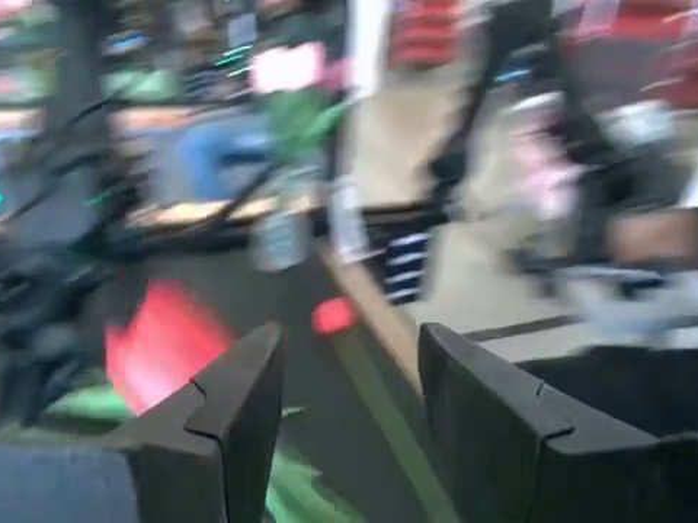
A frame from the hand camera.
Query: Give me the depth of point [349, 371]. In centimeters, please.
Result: Its depth is about 56.2 cm.
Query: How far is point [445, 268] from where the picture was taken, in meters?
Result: Around 2.455 m.
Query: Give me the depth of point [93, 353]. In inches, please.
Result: Roughly 14.1 in.
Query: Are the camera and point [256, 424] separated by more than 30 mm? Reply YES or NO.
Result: YES
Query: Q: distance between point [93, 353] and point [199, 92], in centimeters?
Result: Roughly 175.5 cm.
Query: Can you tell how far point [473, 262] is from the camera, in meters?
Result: That's 2.525 m.
